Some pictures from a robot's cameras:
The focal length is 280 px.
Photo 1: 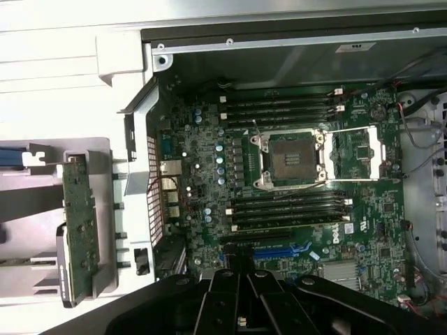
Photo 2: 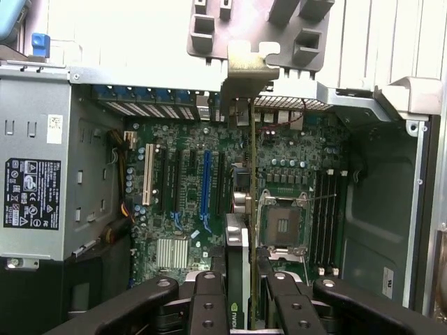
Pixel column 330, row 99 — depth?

approx. 26.5 centimeters

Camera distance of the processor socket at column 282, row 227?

approx. 40.0 centimeters

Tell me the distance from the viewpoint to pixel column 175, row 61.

approx. 41.0 centimeters

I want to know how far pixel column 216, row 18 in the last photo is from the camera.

approx. 40.7 centimeters

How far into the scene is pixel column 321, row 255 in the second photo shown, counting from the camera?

approx. 40.2 centimeters

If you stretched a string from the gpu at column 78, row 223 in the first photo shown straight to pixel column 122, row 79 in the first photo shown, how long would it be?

approx. 18.5 centimeters

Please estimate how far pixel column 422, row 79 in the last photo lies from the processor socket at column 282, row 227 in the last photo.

approx. 24.3 centimeters

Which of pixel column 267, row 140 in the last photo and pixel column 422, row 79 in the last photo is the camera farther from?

pixel column 267, row 140 in the last photo

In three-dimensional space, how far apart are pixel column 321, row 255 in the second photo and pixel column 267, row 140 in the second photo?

approx. 18.5 centimeters

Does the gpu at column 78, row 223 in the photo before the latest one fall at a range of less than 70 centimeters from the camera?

yes

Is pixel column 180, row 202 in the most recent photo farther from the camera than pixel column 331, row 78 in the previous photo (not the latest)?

yes

